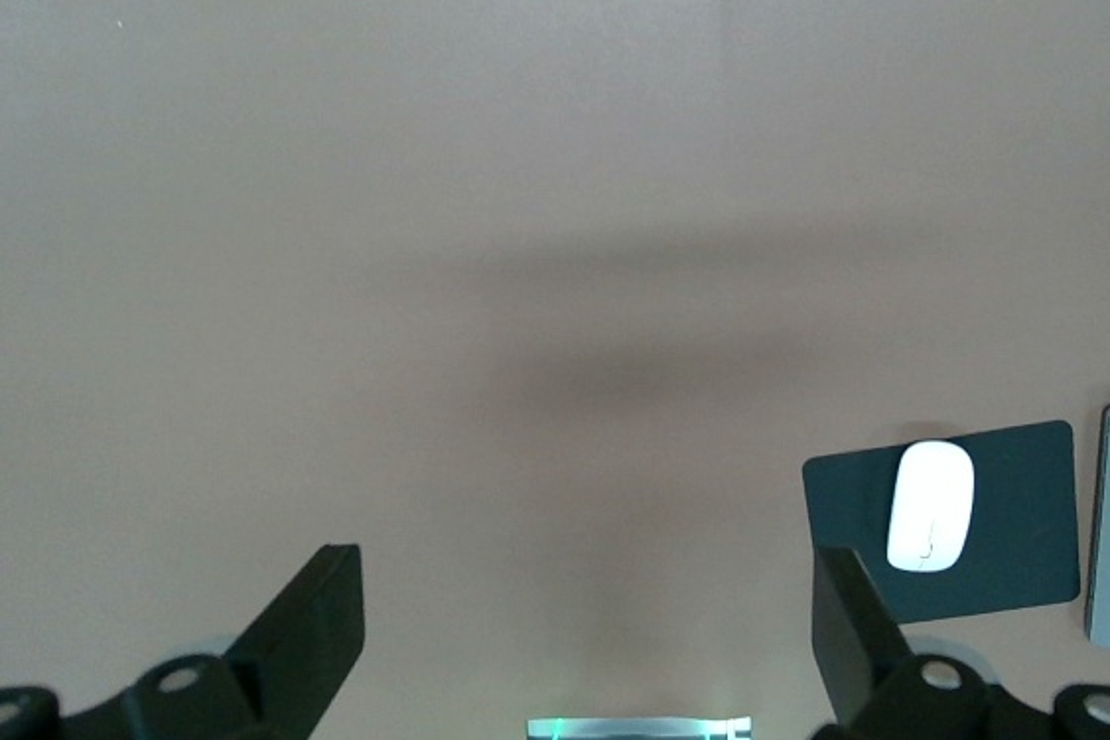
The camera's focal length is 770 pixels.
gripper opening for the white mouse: 57 millimetres
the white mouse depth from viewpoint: 579 millimetres
